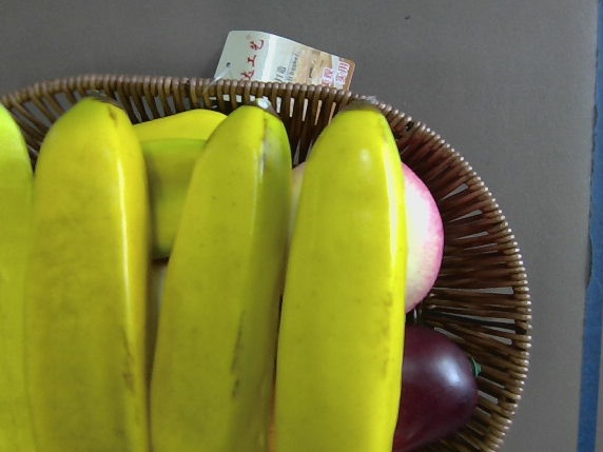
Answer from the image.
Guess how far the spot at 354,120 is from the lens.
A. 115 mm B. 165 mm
B
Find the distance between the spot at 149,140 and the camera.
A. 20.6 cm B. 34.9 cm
A
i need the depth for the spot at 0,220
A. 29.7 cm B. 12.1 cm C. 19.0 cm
C
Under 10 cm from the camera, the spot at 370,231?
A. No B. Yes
A
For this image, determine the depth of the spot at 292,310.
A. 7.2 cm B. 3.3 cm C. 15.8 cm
C
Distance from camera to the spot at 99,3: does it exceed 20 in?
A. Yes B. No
B
